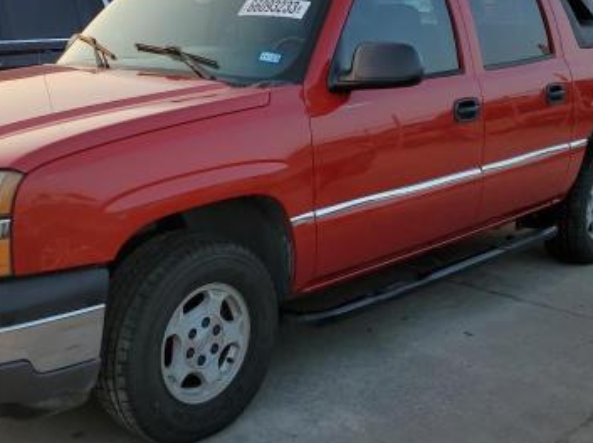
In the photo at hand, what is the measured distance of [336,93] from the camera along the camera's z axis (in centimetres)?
346

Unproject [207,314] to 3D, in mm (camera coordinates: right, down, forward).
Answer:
(-328, 343, 3165)

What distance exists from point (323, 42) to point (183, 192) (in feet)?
3.16

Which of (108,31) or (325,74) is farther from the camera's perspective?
(108,31)

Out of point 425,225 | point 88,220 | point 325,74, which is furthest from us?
point 425,225

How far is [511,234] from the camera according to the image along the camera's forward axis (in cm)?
603

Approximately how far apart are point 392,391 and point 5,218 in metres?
1.89

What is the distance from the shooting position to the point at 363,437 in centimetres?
335

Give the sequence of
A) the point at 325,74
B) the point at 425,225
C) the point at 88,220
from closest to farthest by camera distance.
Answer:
the point at 88,220 → the point at 325,74 → the point at 425,225

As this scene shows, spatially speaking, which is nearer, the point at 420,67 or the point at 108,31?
the point at 420,67

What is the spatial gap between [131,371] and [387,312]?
202 centimetres

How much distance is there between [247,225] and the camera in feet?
11.2

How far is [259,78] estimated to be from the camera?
344cm

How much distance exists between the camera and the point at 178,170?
9.58 feet

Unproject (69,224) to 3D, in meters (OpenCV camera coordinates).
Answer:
(-0.71, 0.01, 2.65)

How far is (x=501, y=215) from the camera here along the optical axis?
4.69 metres

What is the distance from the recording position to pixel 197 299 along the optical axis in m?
3.15

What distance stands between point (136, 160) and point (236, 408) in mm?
1111

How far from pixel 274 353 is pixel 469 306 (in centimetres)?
122

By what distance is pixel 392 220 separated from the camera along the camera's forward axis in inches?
152

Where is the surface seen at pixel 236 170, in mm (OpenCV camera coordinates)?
(-219, -185, 3099)

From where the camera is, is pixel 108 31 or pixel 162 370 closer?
pixel 162 370

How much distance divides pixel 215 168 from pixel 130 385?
0.80 m
